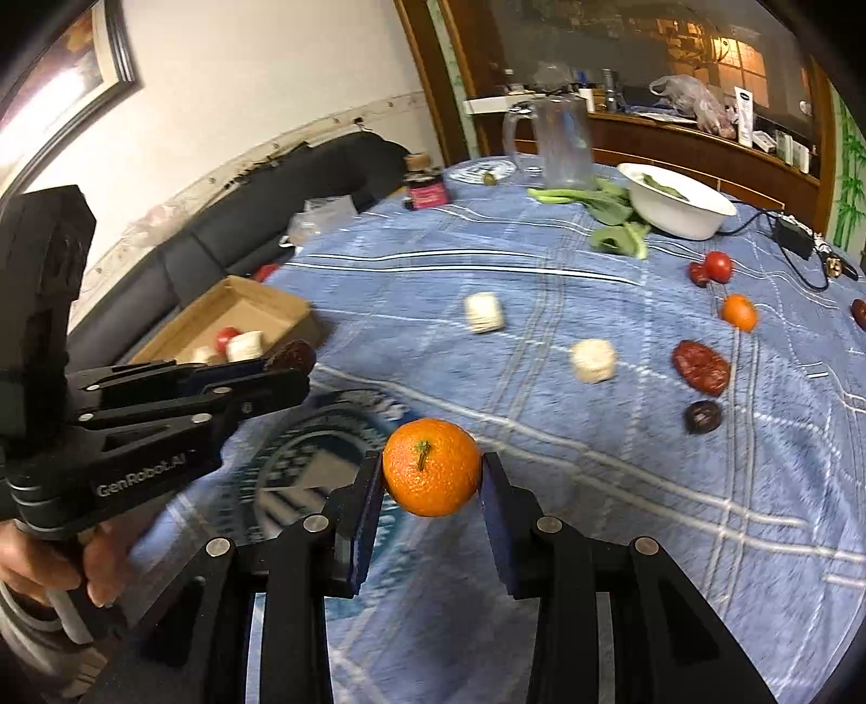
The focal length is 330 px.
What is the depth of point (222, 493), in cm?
19.1
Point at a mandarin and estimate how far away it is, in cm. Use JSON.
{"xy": [432, 467], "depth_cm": 10.3}
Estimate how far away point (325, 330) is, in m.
0.293
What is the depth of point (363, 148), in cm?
106.6
